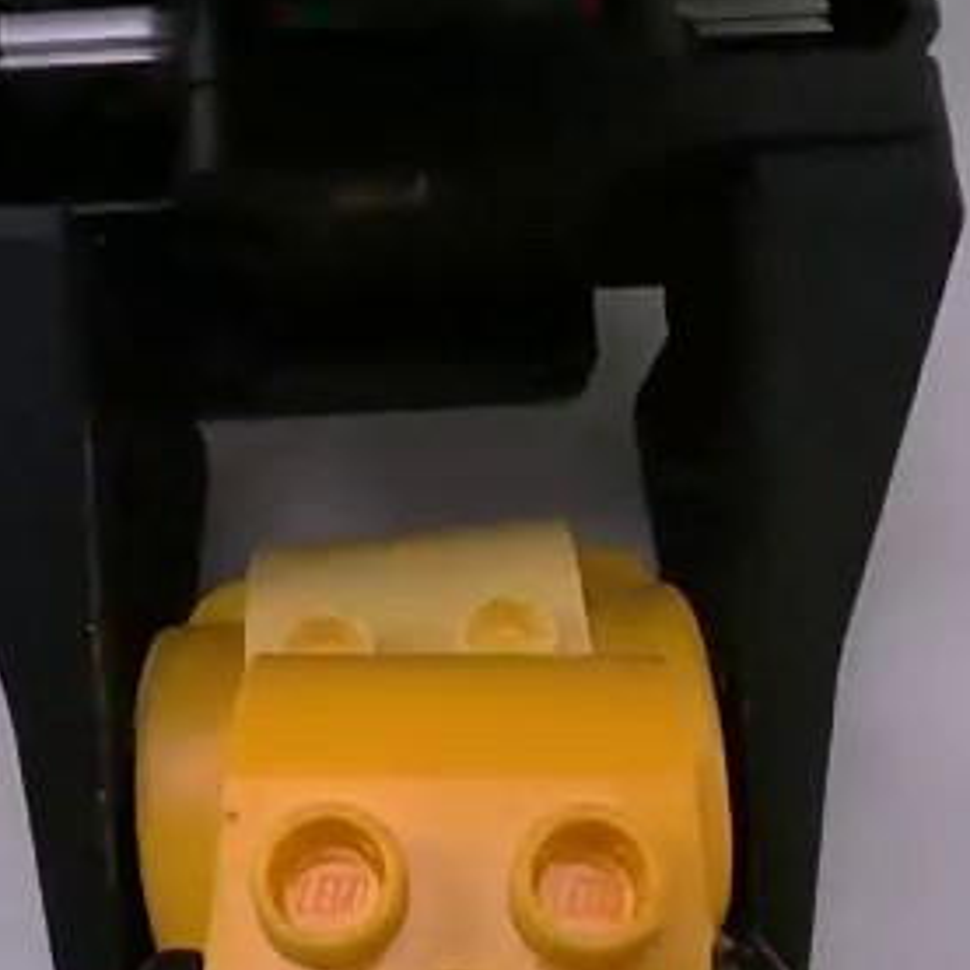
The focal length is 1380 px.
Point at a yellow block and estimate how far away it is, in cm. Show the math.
Position in the image: (435, 793)
Opposite edges: (199, 945), (710, 934)
Size in the image = sqrt((710 - 199)**2 + (945 - 934)**2) = 511 px
Real size ~ 3.3 cm
Distance = focal length * real size / size in the image = 1380 * 3.3 / 511 = 8.9 cm
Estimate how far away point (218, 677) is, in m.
0.12
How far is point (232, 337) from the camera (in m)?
0.15
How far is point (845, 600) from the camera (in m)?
0.12
